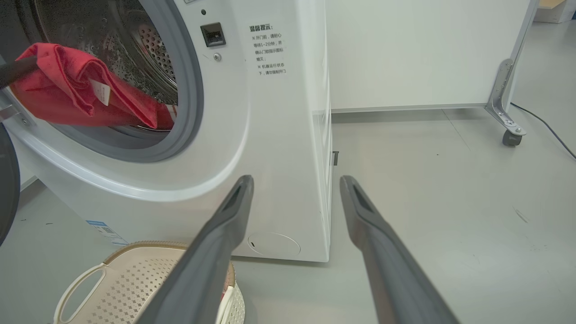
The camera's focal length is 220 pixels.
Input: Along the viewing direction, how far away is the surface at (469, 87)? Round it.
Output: 71 centimetres.
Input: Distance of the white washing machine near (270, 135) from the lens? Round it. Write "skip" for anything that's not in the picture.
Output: 26 centimetres.
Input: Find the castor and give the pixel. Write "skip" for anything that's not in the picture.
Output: (512, 135)
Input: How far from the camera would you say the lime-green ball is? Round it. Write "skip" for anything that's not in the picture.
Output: skip
